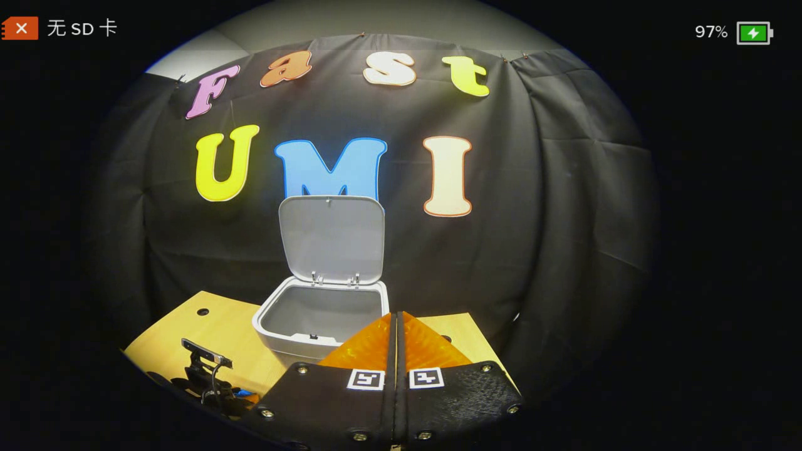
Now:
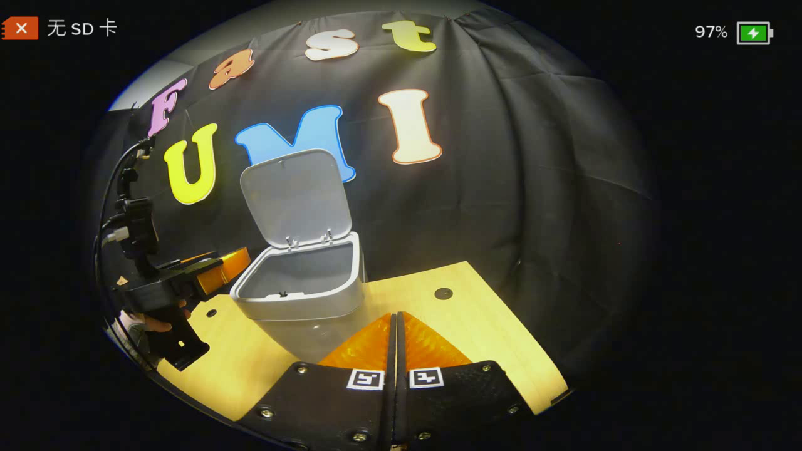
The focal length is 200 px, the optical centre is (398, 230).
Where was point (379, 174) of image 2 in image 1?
[407, 220]
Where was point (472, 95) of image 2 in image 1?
[512, 155]
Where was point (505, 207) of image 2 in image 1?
[516, 267]
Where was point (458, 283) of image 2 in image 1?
[456, 330]
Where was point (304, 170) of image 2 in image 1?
[349, 214]
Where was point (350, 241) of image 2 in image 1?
[377, 290]
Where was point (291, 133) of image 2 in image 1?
[332, 159]
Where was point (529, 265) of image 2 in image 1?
[525, 324]
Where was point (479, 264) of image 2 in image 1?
[479, 316]
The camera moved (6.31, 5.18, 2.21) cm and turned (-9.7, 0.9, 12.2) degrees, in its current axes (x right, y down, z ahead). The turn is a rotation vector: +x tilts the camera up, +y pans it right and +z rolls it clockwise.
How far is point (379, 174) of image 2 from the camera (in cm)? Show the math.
In image 1: (407, 220)
Lens distortion: too large to triangulate
Depth: about 60.9 cm
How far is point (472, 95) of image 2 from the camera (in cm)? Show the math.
In image 1: (512, 155)
Lens distortion: too large to triangulate
Depth: about 53.4 cm
